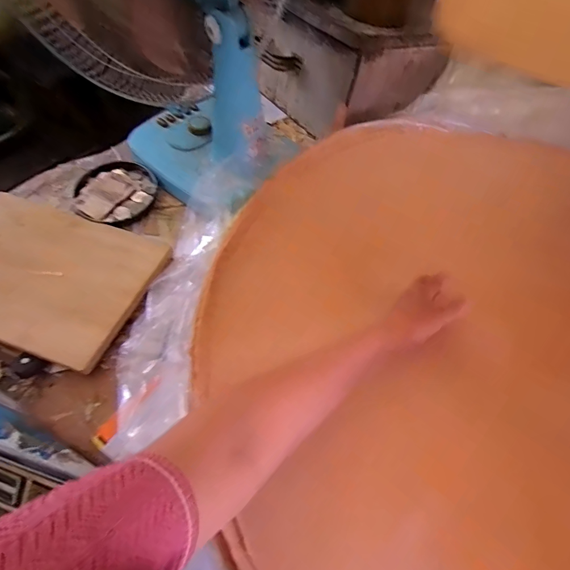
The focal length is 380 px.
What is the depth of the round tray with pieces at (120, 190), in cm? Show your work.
Edge pixels: (73, 193), (157, 193)
True size ~ 14.2 cm
Apparent size = 157 - 73 = 84 px
Distance from the camera = focal length * true size / apparent size = 380 * 14.2 / 84 = 64.2 cm
